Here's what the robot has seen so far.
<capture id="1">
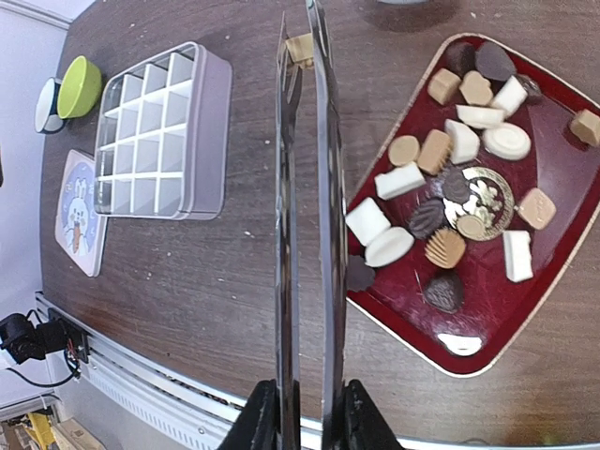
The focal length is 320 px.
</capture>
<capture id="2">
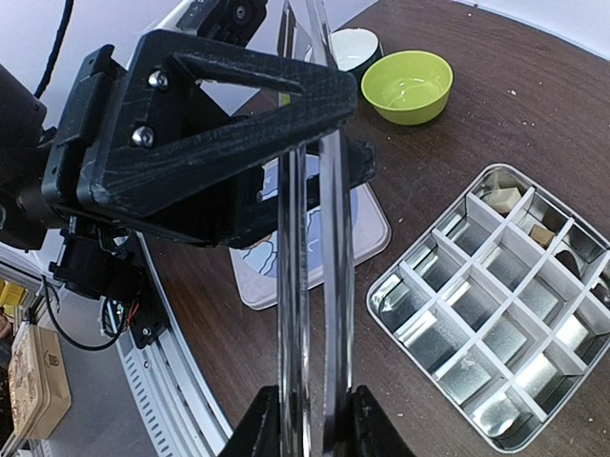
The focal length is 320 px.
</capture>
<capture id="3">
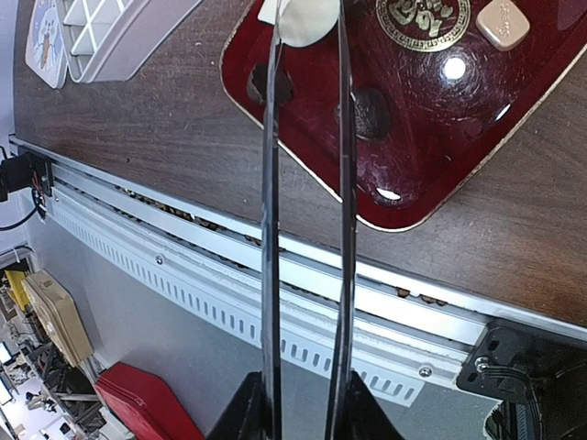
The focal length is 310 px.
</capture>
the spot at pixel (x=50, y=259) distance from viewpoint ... 52 cm
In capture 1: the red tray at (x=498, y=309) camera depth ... 21 cm
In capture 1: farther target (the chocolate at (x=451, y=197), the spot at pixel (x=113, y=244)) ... The spot at pixel (x=113, y=244)
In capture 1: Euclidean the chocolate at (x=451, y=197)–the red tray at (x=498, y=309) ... 10 cm
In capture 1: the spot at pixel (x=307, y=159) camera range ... 28 cm
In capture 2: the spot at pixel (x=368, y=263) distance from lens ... 33 cm
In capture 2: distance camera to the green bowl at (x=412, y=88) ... 39 cm
